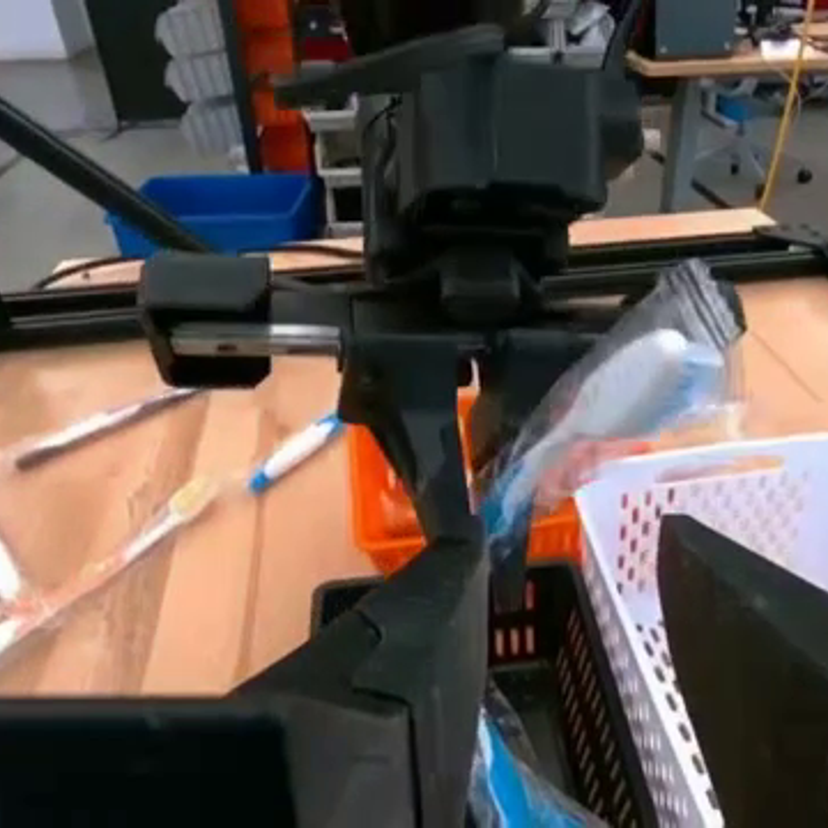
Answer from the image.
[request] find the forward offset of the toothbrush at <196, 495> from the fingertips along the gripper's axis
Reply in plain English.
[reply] 29.7 centimeters ahead.
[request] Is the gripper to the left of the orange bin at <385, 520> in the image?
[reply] No.
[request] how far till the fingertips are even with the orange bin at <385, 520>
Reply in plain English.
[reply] 23.8 centimeters more.
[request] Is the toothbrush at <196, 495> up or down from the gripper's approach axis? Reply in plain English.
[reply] In the gripper frame, the vertical direction toward the toothbrush at <196, 495> is down.
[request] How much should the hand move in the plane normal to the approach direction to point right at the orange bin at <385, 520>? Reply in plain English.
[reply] It's 6.8 centimeters to the left and 12.6 centimeters down in the gripper's frame.
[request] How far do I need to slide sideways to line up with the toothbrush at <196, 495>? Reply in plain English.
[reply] About 19.0 centimeters to the left, I think.
